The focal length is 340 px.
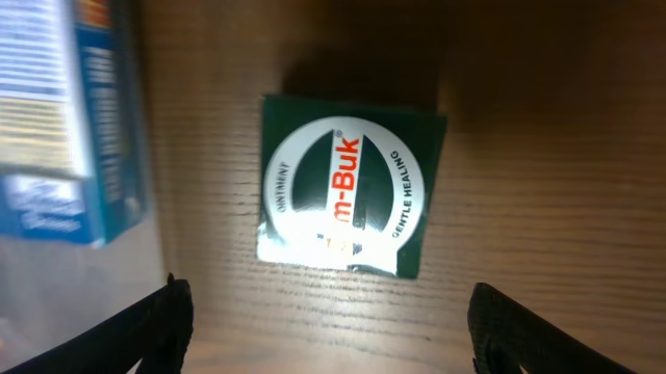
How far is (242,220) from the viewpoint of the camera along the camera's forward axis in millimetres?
157

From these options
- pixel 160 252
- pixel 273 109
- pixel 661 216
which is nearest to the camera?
pixel 273 109

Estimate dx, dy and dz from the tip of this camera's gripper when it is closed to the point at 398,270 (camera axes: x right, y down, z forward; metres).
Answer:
(0.026, -0.003, 0.031)

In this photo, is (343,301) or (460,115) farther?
(343,301)

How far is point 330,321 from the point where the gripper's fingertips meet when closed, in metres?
0.083

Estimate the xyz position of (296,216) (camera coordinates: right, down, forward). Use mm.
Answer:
(-12, 11, 123)

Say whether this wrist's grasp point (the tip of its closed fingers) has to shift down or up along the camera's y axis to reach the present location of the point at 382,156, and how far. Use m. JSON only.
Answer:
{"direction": "up", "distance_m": 0.045}

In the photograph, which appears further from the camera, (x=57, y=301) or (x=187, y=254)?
(x=57, y=301)

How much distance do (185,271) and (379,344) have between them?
0.105 metres

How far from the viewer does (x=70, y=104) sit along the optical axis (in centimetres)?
11.1

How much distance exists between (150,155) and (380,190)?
4.16 inches

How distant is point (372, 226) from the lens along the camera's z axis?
12.1 centimetres

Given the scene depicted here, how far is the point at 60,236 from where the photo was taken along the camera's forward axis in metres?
0.130

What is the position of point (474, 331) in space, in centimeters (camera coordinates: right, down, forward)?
(4.0, 4.1, 9.4)

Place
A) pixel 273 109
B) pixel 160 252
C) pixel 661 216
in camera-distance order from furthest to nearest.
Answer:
pixel 160 252, pixel 661 216, pixel 273 109

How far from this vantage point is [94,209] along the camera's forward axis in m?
0.127

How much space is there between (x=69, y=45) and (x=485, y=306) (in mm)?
147

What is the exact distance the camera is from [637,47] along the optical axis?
0.117m

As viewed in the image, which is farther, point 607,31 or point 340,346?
point 340,346

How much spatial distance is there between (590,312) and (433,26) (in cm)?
14.5

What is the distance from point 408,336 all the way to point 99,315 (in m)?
0.169

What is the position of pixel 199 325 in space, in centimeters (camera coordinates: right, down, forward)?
(-7.0, 7.6, 18.1)

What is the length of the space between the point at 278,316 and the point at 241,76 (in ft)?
0.386

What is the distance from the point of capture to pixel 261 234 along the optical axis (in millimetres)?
128

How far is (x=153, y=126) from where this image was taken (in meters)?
0.147

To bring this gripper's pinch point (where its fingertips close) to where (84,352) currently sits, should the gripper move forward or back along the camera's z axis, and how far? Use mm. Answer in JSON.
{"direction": "back", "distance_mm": 37}

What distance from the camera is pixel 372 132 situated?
0.111m
